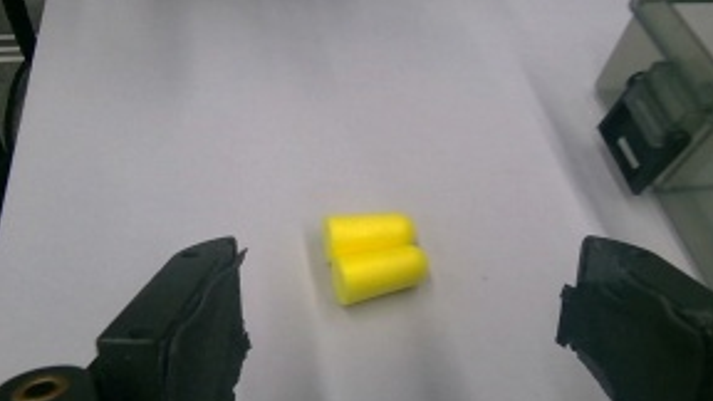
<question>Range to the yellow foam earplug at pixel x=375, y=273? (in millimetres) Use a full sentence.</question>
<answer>The range from the camera to the yellow foam earplug at pixel x=375, y=273 is 134 millimetres.</answer>
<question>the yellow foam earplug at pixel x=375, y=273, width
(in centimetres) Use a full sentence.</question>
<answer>To grasp the yellow foam earplug at pixel x=375, y=273, the gripper must open about 1.1 centimetres.</answer>
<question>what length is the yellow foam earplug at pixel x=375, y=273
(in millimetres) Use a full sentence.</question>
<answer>The object referred to as the yellow foam earplug at pixel x=375, y=273 is roughly 24 millimetres long.</answer>
